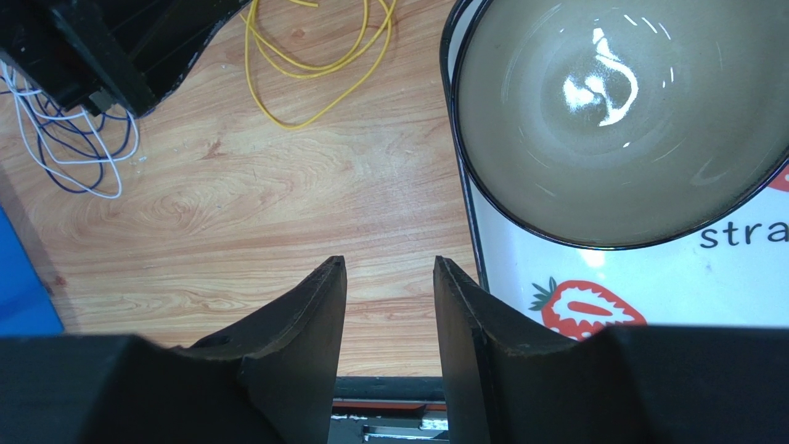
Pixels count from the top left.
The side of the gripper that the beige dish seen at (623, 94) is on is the right.
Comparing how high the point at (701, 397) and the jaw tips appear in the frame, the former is lower.
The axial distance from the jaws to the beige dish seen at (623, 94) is 9.3 centimetres.
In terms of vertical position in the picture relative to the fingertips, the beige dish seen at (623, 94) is further up.
